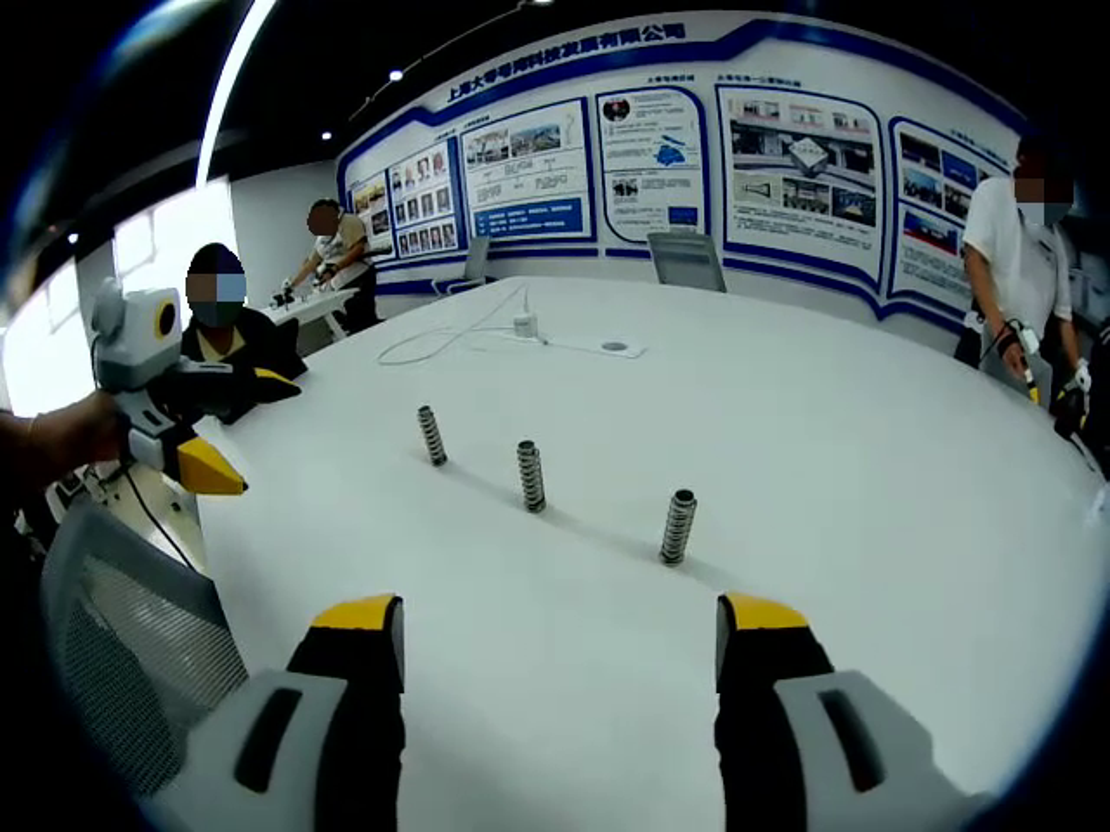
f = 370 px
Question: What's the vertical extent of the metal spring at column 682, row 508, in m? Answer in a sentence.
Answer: The metal spring at column 682, row 508 rises 0.06 m from the table.

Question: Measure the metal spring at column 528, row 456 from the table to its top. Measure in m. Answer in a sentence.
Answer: In this pose, the height of the metal spring at column 528, row 456 is 0.05 m.

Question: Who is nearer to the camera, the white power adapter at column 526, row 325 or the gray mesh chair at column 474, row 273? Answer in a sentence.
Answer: Of the white power adapter at column 526, row 325 and the gray mesh chair at column 474, row 273, the camera is closer to the white power adapter.

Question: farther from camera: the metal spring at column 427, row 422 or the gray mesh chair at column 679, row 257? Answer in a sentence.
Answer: Between the metal spring at column 427, row 422 and the gray mesh chair at column 679, row 257, the one lying at greater depth is the gray mesh chair.

